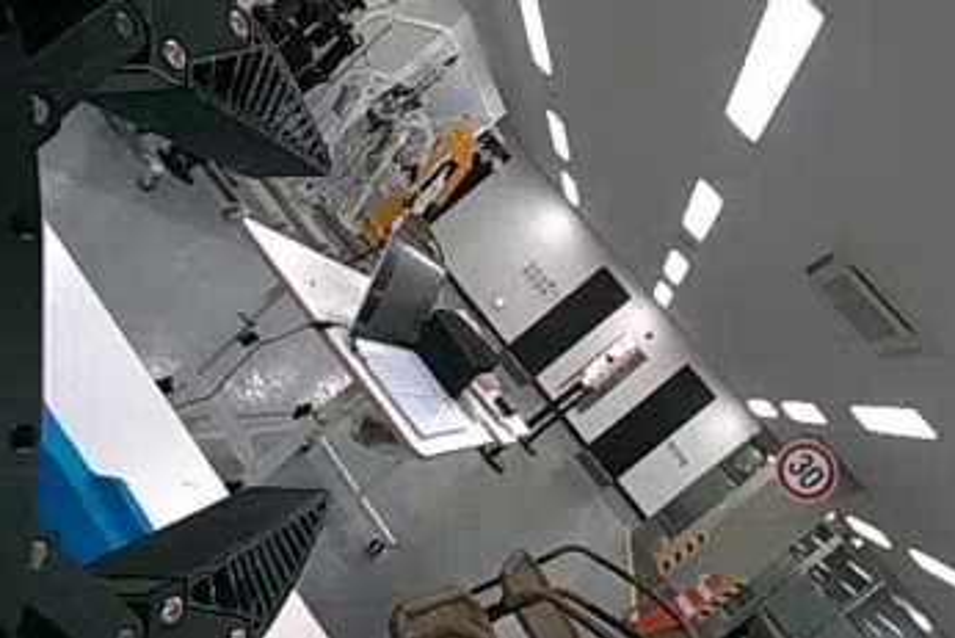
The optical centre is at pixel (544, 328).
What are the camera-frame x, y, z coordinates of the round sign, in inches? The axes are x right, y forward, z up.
(77.1, 177.5, -40.7)

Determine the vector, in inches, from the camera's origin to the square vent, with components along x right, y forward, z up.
(82.2, 154.5, 6.1)

